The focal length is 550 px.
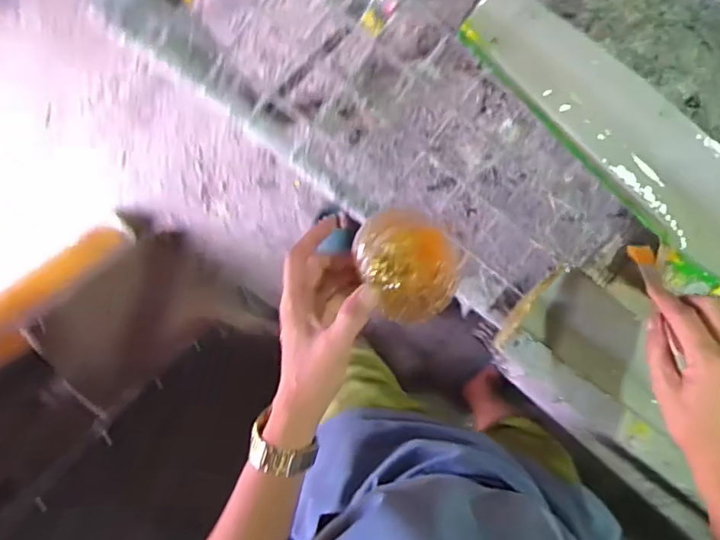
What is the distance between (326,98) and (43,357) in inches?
32.82

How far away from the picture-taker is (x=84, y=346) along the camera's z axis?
1.18 metres

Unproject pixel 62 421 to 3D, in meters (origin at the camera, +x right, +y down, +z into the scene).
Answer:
(-0.570, 0.292, 1.120)

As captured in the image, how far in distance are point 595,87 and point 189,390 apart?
0.94 meters

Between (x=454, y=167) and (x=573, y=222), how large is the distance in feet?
0.48

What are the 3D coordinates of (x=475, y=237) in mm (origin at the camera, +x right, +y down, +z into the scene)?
(129, -37, 607)

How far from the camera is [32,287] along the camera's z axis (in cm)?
115.9

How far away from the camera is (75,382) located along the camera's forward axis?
1147 mm

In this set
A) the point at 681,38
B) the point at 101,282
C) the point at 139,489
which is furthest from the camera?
the point at 101,282

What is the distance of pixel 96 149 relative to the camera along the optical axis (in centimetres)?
153.2

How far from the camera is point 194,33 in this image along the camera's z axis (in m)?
0.57

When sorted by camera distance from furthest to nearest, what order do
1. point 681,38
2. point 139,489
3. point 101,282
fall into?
point 101,282 > point 139,489 > point 681,38

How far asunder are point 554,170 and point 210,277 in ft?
3.50

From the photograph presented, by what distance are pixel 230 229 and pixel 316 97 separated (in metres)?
0.94

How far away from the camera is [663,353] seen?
419 millimetres

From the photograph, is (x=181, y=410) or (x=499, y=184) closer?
(x=499, y=184)

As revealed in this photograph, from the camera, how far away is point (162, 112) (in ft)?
4.75

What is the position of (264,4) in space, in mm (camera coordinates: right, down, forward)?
(-95, -266, 563)

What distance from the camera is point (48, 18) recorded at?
1420 mm

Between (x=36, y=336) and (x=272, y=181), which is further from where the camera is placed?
(x=272, y=181)

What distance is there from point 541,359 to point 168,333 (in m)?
1.04

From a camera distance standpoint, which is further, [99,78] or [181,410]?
[99,78]

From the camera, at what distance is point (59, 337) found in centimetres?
113.6
